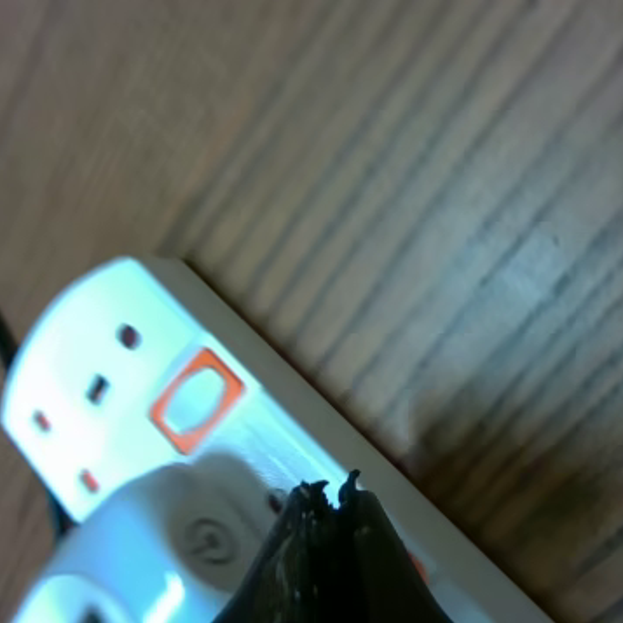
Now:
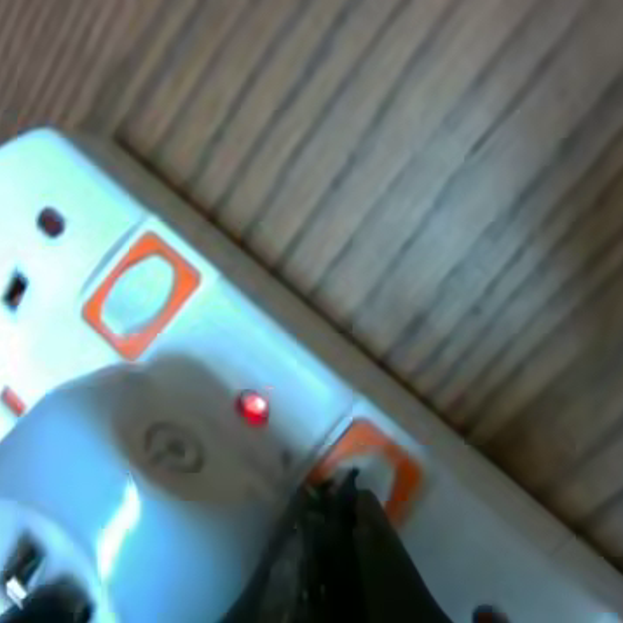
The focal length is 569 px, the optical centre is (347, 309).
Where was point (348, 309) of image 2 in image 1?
[371, 416]
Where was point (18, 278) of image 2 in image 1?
[100, 379]
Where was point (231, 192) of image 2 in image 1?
[276, 310]
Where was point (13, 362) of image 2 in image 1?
[92, 448]
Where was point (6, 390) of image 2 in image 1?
[85, 471]
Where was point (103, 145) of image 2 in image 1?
[174, 268]
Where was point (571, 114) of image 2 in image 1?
[563, 259]
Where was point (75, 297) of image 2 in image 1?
[144, 399]
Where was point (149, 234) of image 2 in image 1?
[205, 350]
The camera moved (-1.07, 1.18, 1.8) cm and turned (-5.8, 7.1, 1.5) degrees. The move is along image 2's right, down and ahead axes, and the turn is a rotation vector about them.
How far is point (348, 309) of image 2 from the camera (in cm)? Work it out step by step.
In image 1: (371, 416)
Lens distortion: small
Without the rotation = (371, 416) rotated by (5.8, -7.1, -1.5) degrees = (302, 358)
Parallax in y = 358 - 309 = 49 px
Pixels from centre = 358 - 309 = 49 px
Depth = (focal length * move down - pixels from centre * move ahead) / parallax = (569 * 1.18 - 49 * 1.8) / 49 = (671.42 - 88.2) / 49 = 583.22 / 49 = 11.9 cm
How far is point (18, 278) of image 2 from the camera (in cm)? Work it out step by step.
In image 1: (100, 379)
Lens distortion: small
Without the rotation = (100, 379) rotated by (5.8, -7.1, -1.5) degrees = (15, 331)
Parallax in y = 331 - 278 = 53 px
Pixels from centre = 331 - 309 = 22 px
Depth = (focal length * move down - pixels from centre * move ahead) / parallax = (569 * 1.18 - 22 * 1.8) / 53 = (671.42 - 39.6) / 53 = 631.82 / 53 = 11.9 cm
